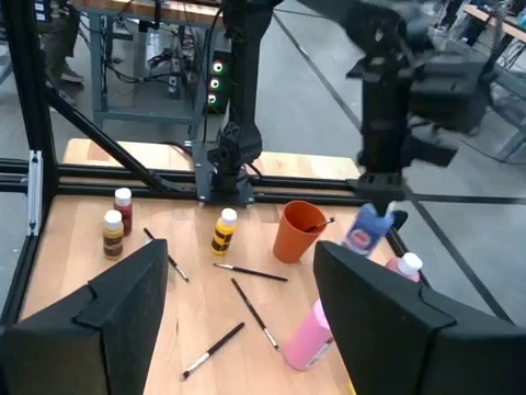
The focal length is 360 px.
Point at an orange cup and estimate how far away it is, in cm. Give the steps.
Location: (302, 215)
Opposite edges: (291, 262), (308, 203)
Apparent span = sqrt((308 - 291)^2 + (262 - 203)^2) = 61 px
Actual span: about 11.7 cm
Depth = focal length * actual span / apparent span = 360 * 11.7 / 61 = 69.0 cm
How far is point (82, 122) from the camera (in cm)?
61.5
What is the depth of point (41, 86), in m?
0.56
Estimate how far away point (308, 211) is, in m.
0.67
